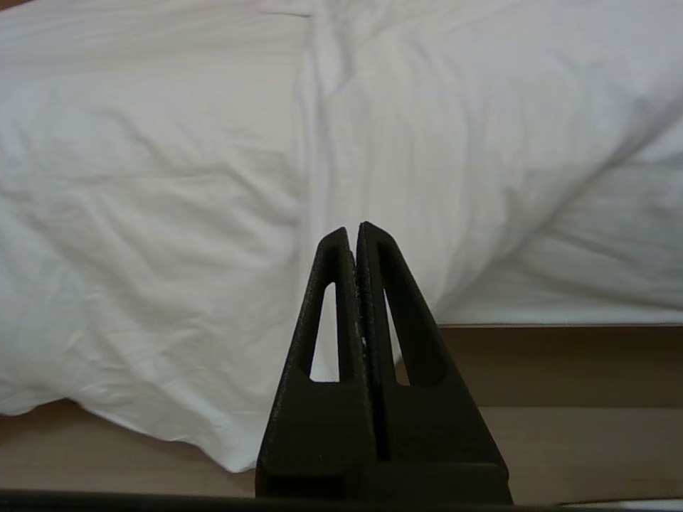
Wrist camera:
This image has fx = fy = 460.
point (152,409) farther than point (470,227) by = 13.2 centimetres
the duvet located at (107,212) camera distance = 48.8 centimetres
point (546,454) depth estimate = 77.6 centimetres
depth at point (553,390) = 81.4 centimetres
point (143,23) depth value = 74.6 centimetres
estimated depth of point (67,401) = 85.2 centimetres
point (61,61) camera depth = 59.7 centimetres
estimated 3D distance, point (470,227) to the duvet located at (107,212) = 37.9 centimetres
